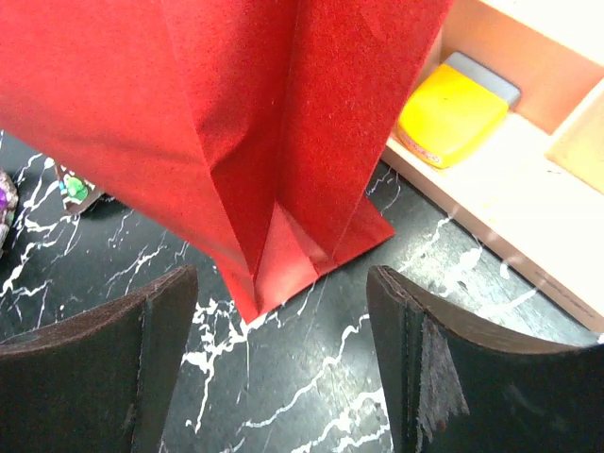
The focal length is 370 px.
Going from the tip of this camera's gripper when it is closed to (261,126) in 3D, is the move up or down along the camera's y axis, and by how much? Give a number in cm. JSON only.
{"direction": "up", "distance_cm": 5.7}

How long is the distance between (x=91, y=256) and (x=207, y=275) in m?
0.12

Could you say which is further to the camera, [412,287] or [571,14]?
[571,14]

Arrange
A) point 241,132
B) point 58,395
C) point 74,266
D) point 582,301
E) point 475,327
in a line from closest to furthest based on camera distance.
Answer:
point 58,395, point 475,327, point 241,132, point 582,301, point 74,266

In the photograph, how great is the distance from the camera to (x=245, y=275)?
0.685ft

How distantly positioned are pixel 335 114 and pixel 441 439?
0.10 m

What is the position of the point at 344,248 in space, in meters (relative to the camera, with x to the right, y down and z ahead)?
(0.027, 0.012, 0.236)

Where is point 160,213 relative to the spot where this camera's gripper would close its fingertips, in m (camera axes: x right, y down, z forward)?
(-0.061, -0.025, 0.032)

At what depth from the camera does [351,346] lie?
0.762 ft

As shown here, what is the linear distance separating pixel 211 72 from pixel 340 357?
183 millimetres

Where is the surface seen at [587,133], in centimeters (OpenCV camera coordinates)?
(13.2, -4.5, 16.9)

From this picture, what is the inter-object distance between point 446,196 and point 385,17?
0.12 meters

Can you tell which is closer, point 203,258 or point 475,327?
point 475,327

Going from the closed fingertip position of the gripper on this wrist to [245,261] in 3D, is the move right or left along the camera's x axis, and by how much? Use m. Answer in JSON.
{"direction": "left", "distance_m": 0.021}

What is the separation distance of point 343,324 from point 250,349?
0.07 m

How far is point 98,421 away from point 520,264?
200 mm

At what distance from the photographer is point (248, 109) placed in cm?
13.2

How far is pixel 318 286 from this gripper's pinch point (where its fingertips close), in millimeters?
101

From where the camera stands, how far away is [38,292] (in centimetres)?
32.9

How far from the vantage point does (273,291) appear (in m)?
0.24

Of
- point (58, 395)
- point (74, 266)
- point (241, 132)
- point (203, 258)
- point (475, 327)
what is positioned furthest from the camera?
point (74, 266)

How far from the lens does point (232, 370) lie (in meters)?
0.26

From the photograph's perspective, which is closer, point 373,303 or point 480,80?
point 373,303

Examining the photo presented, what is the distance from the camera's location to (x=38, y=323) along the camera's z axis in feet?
1.06

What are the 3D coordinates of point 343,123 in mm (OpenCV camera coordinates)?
(15, -39, 136)

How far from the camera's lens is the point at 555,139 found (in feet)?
0.50

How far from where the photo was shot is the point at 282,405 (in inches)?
9.43
